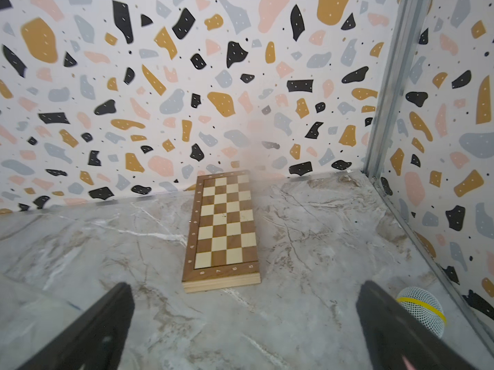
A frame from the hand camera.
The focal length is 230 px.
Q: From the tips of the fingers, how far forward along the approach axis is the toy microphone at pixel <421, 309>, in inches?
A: ~4.4 inches.
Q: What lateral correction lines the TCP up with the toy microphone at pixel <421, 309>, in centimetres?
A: 20.6 centimetres right.
